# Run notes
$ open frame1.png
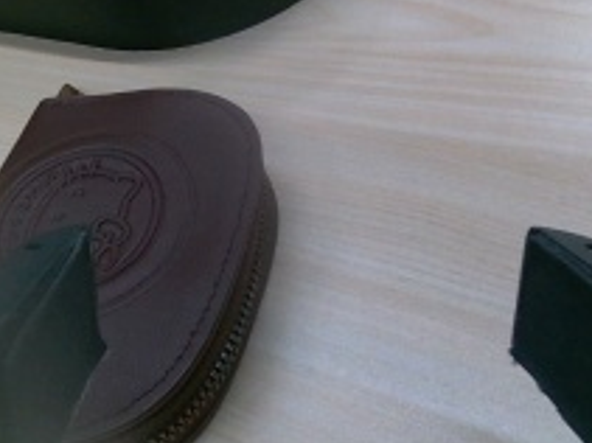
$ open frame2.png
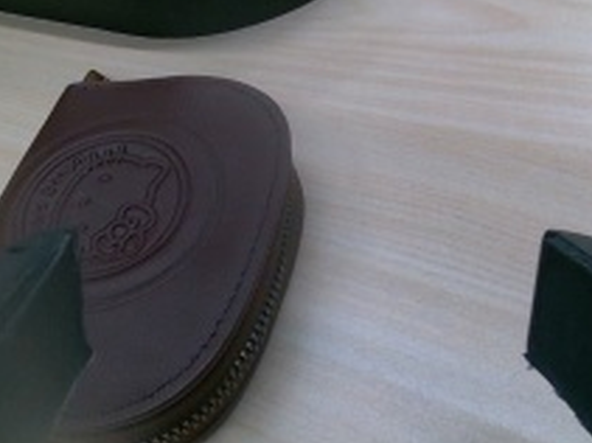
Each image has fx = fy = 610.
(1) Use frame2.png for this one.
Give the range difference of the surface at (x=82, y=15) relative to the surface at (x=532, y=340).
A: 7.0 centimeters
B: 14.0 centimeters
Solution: B
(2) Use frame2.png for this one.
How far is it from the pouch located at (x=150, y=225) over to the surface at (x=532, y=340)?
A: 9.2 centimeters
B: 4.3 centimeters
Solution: A
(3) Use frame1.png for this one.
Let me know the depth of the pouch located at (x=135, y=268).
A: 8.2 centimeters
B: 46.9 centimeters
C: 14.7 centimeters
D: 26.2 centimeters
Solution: C
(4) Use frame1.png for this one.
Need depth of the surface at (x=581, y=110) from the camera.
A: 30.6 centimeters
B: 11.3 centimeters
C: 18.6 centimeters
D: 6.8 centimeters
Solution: C
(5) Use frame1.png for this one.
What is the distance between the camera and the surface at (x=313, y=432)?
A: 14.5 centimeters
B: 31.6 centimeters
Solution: A
